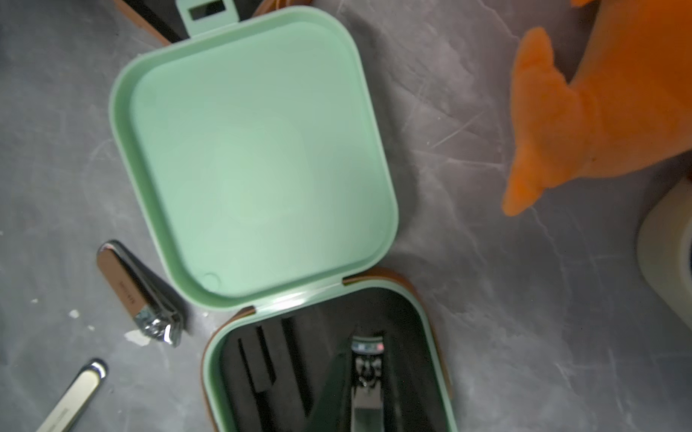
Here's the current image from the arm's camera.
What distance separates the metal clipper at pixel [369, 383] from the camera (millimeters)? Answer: Around 84 mm.
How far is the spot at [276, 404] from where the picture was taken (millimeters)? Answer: Around 129 mm.
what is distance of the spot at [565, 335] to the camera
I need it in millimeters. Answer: Around 133 mm.
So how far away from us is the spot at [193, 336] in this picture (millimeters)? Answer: Around 141 mm.
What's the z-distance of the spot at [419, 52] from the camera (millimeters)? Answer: Around 127 mm.
